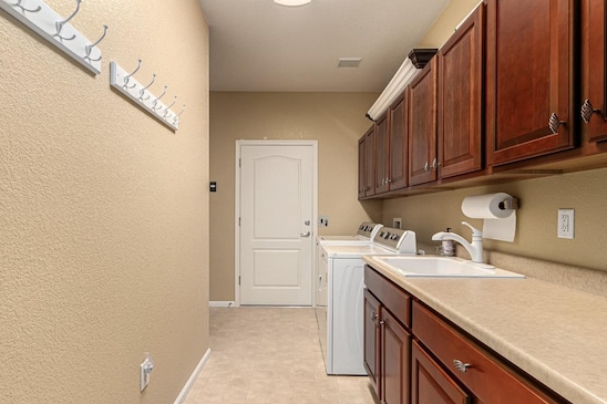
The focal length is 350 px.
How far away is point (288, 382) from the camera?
2433mm

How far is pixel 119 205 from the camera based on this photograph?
1.35 metres

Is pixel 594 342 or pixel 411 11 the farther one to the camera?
pixel 411 11

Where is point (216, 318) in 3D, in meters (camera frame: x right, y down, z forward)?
(-0.99, 1.32, 3.90)

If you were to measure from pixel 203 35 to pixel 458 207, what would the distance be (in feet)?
7.36

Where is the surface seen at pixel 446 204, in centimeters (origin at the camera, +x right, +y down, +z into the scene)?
(102, 2, 257)

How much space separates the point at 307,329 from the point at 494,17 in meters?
3.03

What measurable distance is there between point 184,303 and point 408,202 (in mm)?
2303

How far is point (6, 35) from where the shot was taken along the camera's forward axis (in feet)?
2.65

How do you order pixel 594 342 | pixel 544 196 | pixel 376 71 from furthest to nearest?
pixel 376 71 → pixel 544 196 → pixel 594 342

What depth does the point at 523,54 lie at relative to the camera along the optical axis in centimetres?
125

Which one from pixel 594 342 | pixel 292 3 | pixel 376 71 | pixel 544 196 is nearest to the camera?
pixel 594 342

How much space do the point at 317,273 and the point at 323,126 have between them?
1.96 meters

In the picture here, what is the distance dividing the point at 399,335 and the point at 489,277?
475 millimetres

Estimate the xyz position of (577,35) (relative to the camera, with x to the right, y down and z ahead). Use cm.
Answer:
(76, -46, 103)

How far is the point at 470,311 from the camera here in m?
1.05

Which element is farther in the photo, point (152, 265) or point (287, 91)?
point (287, 91)

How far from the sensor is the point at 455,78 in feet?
5.73

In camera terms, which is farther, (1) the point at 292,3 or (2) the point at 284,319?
(2) the point at 284,319

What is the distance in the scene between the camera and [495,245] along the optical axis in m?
1.93

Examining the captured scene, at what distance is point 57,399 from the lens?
95 cm

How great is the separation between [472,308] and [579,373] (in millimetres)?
425

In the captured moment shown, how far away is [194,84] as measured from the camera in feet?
8.08
